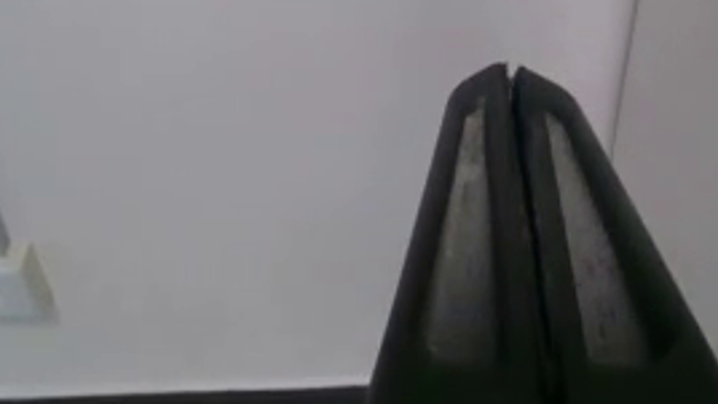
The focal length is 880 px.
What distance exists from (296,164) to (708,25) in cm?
39.3

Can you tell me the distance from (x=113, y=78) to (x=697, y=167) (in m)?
0.46

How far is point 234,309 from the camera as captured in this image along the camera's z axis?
934mm

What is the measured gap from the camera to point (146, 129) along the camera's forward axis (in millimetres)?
762

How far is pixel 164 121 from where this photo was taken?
2.474ft

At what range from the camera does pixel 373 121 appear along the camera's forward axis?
752 mm

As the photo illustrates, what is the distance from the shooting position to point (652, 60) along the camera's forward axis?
625 mm

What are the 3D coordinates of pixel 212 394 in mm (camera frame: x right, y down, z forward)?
(-161, 214, 1023)

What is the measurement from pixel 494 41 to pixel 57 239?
45.4 cm

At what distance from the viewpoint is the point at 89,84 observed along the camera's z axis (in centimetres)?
72.8

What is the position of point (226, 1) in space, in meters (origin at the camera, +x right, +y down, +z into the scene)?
(-0.100, -0.153, 0.670)

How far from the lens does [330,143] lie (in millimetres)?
770

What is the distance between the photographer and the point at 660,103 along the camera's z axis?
0.61m

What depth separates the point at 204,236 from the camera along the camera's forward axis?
85.4 cm

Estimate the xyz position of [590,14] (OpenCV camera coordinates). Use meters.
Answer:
(0.183, -0.148, 0.673)

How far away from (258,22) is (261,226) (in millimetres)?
229

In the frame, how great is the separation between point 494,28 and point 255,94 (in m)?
0.20
